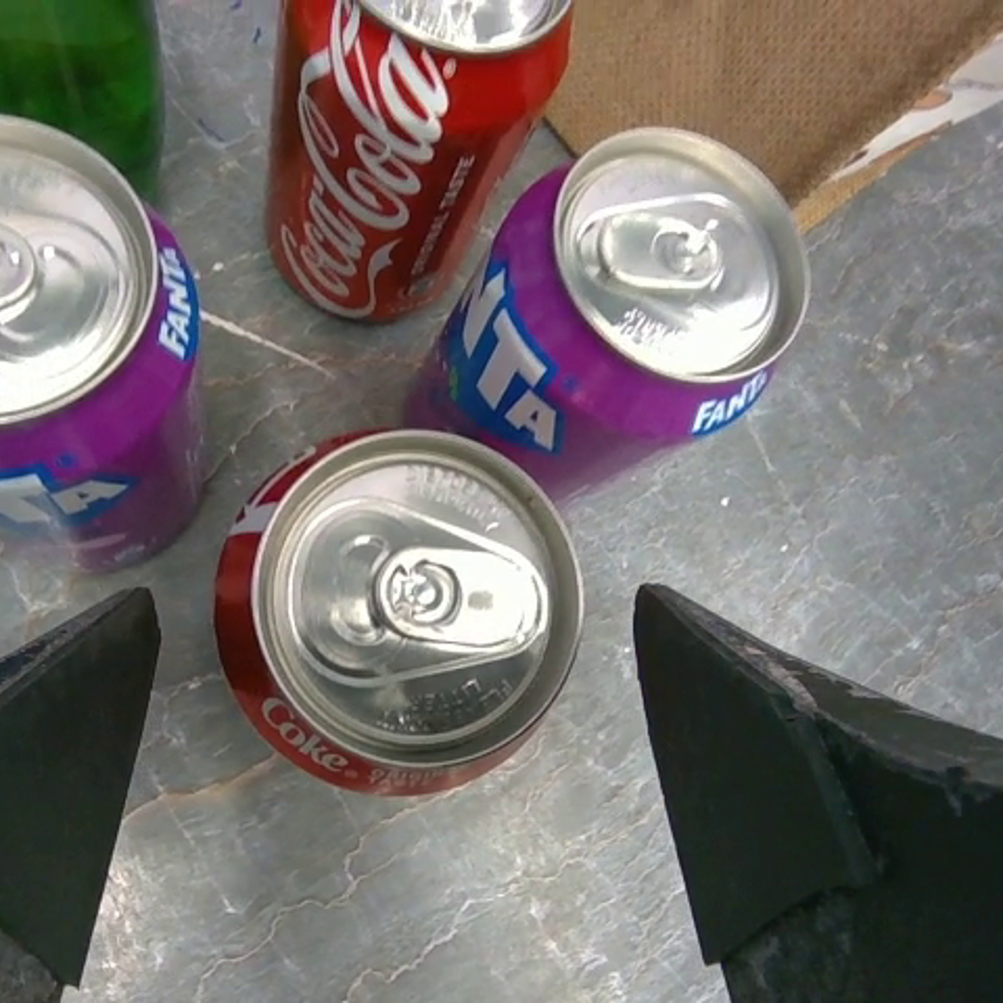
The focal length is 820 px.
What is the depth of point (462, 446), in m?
0.14
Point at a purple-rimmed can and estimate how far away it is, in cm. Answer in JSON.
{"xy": [627, 318], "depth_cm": 15.2}
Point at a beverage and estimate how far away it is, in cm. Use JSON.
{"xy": [408, 103], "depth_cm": 16.5}
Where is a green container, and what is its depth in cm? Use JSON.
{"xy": [65, 63], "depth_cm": 17.4}
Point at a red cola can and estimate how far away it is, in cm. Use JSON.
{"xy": [400, 586], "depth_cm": 13.2}
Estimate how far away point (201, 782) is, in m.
0.22
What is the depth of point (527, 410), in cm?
17.3
